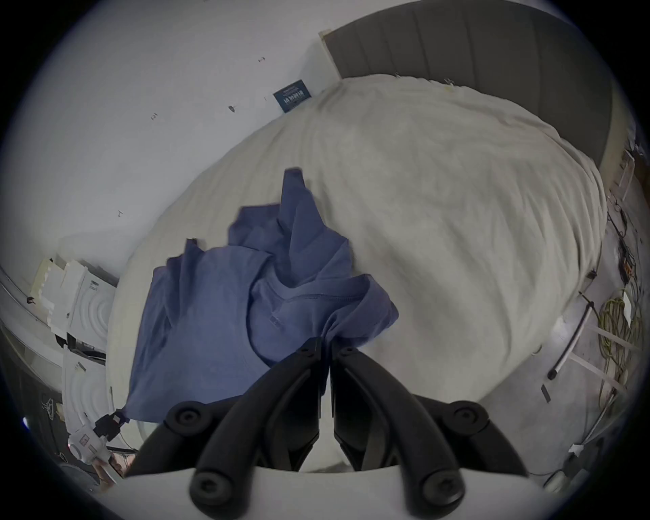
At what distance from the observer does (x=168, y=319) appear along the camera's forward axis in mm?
304

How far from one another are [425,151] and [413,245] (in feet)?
0.567

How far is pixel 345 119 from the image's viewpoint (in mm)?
380

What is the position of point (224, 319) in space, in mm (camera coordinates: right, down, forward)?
(-144, 86, 245)

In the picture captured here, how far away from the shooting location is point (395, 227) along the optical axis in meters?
0.210

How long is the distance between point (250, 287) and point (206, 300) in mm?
113

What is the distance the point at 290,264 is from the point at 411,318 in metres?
0.147

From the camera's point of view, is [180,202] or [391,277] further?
[180,202]

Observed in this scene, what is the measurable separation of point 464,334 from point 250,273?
0.256m

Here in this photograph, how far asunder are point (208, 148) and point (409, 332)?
1193 mm

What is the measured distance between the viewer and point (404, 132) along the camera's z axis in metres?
0.279

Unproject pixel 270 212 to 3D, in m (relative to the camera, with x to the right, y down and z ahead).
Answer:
(-0.086, -0.077, 0.294)

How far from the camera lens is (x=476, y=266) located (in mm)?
154

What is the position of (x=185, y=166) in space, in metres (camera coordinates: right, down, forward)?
(-0.791, -0.533, 0.824)

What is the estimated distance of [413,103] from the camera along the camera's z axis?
0.307 metres

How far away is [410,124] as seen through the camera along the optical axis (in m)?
0.283

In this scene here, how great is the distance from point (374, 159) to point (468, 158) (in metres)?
0.149

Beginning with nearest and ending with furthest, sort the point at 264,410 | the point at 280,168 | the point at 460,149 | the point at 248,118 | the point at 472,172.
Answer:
the point at 264,410 → the point at 472,172 → the point at 460,149 → the point at 280,168 → the point at 248,118

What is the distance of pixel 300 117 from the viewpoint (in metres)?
0.519

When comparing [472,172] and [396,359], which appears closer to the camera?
[396,359]

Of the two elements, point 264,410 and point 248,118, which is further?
point 248,118

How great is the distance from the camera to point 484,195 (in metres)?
0.176

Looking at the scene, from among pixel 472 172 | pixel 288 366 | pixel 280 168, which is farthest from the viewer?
pixel 280 168
